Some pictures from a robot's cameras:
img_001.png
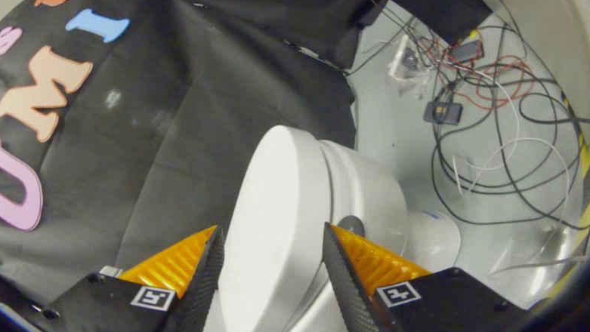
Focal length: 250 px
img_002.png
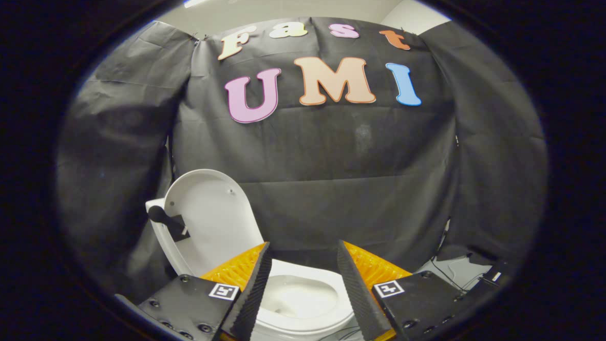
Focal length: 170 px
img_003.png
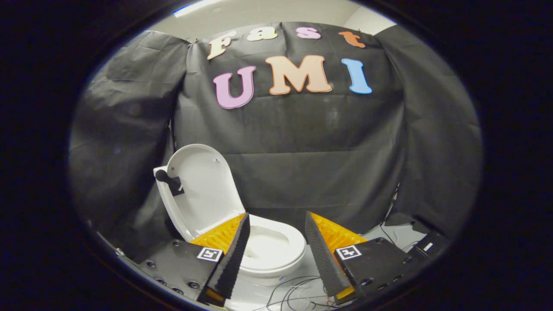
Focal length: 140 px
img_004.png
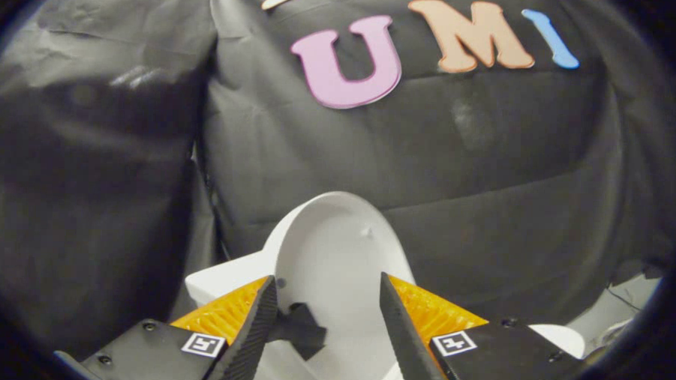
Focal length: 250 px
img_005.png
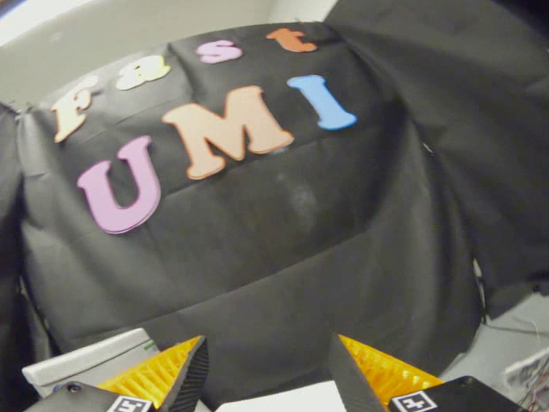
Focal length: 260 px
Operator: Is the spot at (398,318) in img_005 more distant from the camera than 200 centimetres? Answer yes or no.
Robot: No
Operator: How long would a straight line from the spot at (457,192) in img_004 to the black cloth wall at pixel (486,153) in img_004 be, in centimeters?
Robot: 15.0 centimetres
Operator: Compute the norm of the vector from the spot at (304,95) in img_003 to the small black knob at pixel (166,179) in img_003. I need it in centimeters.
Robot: 78.1 centimetres
